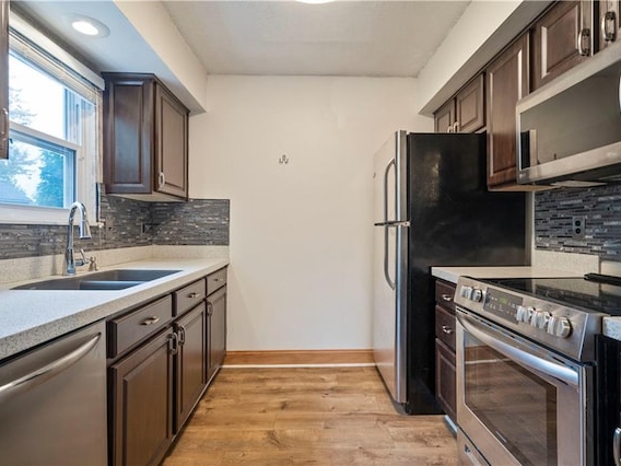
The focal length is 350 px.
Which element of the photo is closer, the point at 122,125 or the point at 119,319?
the point at 119,319

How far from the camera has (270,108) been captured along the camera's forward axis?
3023 mm

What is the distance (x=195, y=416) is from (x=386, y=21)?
2709 millimetres

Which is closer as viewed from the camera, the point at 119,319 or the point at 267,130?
the point at 119,319

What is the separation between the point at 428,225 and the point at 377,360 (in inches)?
48.2

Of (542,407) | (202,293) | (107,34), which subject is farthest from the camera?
(202,293)

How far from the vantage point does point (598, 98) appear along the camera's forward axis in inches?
45.7

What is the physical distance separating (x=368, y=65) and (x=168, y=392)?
2.64 metres

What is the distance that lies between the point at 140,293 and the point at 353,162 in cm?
212

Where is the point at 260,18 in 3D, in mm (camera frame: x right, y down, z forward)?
(-306, -1333, 2187)

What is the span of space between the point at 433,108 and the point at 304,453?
2644mm

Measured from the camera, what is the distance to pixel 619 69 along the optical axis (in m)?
1.06

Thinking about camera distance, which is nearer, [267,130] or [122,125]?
[122,125]

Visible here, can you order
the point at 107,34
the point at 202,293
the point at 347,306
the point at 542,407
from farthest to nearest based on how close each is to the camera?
the point at 347,306 → the point at 202,293 → the point at 107,34 → the point at 542,407

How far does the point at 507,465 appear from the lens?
122 cm

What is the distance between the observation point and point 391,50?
8.43ft

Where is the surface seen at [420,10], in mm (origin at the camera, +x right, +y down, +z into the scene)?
(663, -1340, 2095)

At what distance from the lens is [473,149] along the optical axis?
2.05 m

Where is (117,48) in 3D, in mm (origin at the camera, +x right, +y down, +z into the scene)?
(-1063, -1018, 1970)

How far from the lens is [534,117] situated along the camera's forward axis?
150 cm

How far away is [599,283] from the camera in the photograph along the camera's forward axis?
1.42 metres

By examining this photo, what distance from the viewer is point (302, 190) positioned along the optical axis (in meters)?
3.02

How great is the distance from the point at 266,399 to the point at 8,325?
179 centimetres
